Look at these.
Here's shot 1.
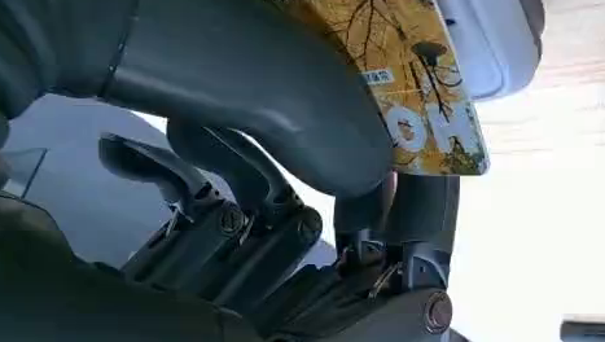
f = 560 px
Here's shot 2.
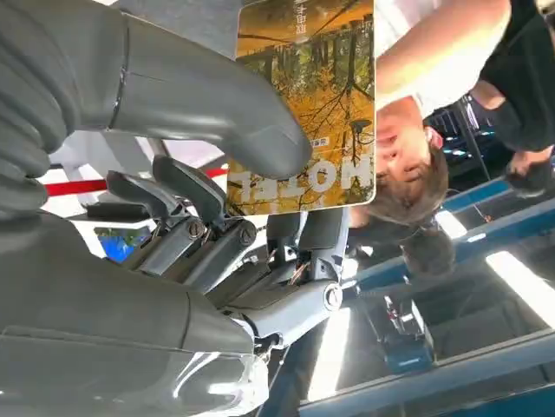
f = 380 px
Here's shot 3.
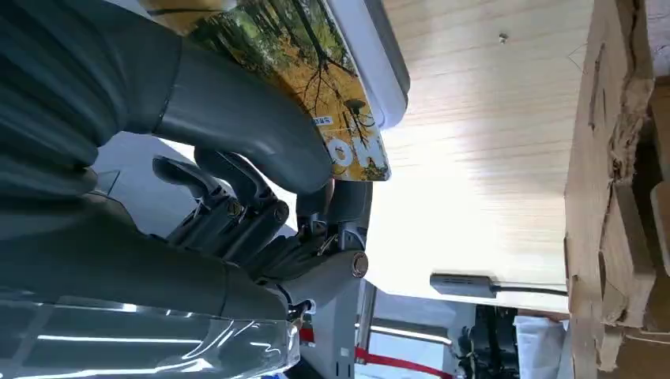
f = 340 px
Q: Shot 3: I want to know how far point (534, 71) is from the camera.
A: Close to 13.1 cm.
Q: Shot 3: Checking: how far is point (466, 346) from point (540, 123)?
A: 214.8 cm or so.
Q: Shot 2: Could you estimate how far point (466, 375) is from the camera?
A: It's about 221.7 cm away.
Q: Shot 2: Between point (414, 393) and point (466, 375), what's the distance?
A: Just about 34.6 cm.
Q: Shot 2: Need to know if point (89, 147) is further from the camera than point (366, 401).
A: No
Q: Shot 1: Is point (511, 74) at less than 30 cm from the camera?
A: Yes
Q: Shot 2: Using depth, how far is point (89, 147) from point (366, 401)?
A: 218.7 cm or so.
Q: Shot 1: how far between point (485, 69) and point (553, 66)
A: My estimate is 4.9 cm.
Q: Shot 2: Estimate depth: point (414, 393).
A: Its depth is about 230.5 cm.
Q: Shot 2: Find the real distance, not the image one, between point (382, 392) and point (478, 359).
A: That's roughly 63.1 cm.
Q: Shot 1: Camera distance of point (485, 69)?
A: Roughly 12.3 cm.
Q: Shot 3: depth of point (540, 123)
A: It's about 15.6 cm away.
